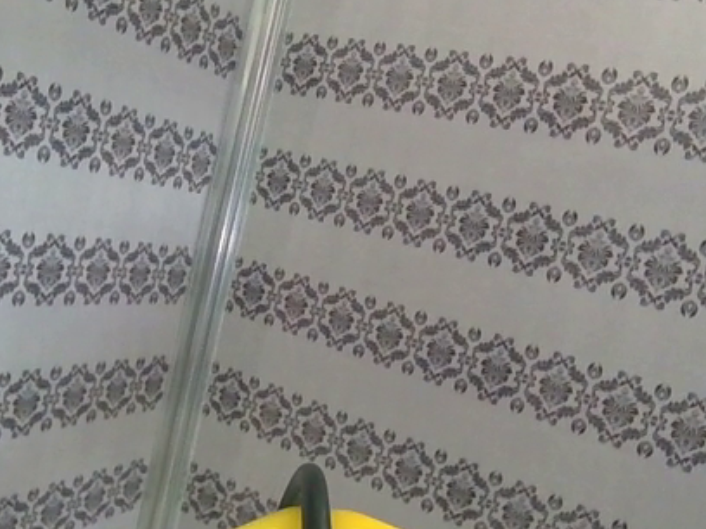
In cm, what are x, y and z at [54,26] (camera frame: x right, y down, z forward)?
(-25.7, -20.5, 57.7)

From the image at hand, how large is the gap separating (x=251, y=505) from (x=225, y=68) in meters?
0.516

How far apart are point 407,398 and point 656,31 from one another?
42.3 centimetres

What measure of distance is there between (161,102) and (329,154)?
0.622 ft

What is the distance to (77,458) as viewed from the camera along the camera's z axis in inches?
28.29

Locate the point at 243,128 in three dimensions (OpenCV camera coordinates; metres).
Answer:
(-0.129, -0.158, 0.796)

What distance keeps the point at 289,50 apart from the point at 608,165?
0.376 m

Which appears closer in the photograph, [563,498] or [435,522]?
[563,498]

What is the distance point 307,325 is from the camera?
777 mm

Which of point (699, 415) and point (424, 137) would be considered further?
point (424, 137)

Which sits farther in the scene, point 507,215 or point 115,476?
point 115,476

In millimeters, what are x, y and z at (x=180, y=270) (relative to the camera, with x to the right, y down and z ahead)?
(-203, 7, 794)

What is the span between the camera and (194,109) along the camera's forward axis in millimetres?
752

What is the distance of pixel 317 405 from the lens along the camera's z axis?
76.9 centimetres

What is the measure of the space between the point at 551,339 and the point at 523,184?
15.4cm

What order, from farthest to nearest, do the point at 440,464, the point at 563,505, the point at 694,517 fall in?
the point at 440,464
the point at 563,505
the point at 694,517

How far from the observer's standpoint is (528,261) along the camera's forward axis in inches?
26.61

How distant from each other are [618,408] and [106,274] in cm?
52.0

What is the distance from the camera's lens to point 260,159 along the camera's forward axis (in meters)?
0.809

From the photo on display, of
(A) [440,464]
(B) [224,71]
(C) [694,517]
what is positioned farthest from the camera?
(B) [224,71]

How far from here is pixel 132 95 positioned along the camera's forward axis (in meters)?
0.669

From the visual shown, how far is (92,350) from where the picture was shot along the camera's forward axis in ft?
2.304

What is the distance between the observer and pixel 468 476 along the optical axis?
69.4 cm
